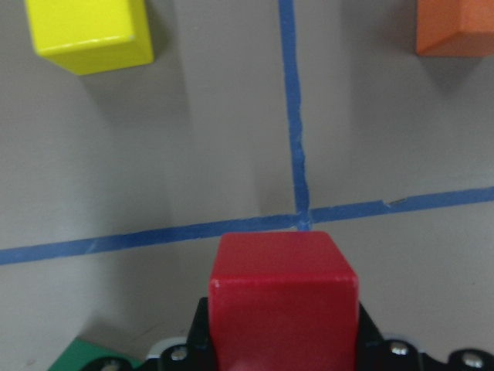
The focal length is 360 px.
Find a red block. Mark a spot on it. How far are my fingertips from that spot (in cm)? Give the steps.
Where the fingertips would meet: at (276, 315), depth ≈ 16.0 cm
Red block: at (283, 289), depth ≈ 12.4 cm
Forward = object depth - fingertip depth = 12.4 - 16.0 = -3.6 cm
Right of the fingertips ≈ 0.0 cm
Down from the fingertips ≈ -2.2 cm
Straight-line distance = √(forward² + right² + down²) = √((-3.6)² + 0.0² + (-2.2)²) = 4.2 cm
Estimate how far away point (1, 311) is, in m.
0.23
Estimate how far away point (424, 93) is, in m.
0.23
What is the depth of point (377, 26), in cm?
23.0
